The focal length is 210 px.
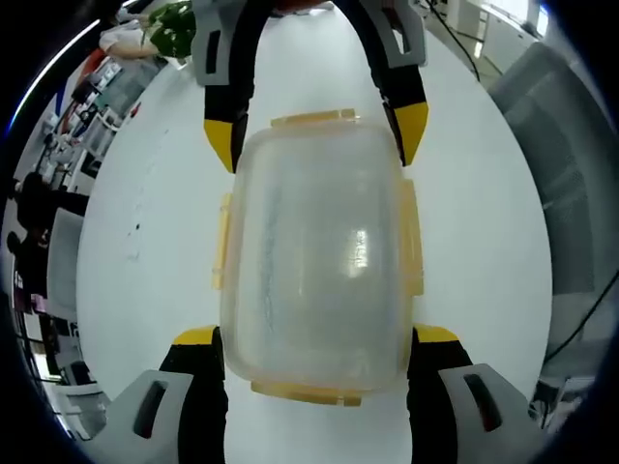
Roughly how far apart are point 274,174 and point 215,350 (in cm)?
14.1

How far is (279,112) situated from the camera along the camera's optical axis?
0.772ft

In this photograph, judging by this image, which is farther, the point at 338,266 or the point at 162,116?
the point at 162,116

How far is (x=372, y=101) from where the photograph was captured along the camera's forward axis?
21.1 cm

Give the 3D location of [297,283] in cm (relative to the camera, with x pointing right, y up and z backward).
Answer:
(-1.3, -3.8, -15.2)

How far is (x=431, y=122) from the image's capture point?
7.41 inches

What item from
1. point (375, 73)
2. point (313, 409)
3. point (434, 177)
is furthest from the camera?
point (434, 177)

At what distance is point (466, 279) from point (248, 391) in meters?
0.235

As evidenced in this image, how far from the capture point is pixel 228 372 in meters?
0.163

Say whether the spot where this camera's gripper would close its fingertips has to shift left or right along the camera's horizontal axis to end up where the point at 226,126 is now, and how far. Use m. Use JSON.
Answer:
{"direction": "left", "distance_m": 0.050}

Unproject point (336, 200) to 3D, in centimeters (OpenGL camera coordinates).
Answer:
(1.7, 2.5, -15.7)

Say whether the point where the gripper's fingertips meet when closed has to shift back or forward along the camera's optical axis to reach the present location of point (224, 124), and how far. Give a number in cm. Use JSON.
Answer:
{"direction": "back", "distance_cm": 2.4}

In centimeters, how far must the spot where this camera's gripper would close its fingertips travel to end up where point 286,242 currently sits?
5.9

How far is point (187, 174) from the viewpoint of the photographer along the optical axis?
0.801 ft

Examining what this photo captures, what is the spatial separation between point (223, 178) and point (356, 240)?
0.569 feet

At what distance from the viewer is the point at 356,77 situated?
0.753ft

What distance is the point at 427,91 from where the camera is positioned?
0.660ft

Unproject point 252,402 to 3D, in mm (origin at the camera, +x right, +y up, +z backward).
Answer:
(-64, -174, -150)

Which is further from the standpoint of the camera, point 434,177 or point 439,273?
point 434,177

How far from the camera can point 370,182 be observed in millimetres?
154

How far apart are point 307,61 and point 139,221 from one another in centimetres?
39.7

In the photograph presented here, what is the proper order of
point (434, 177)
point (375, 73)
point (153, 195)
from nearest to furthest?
point (375, 73) < point (434, 177) < point (153, 195)

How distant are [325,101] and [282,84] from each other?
0.093 m

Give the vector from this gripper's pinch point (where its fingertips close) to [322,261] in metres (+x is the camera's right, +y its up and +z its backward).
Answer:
(0.008, 0.030, -0.027)

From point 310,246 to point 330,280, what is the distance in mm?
29

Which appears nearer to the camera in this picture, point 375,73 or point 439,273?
point 375,73

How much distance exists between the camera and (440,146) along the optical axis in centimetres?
17.9
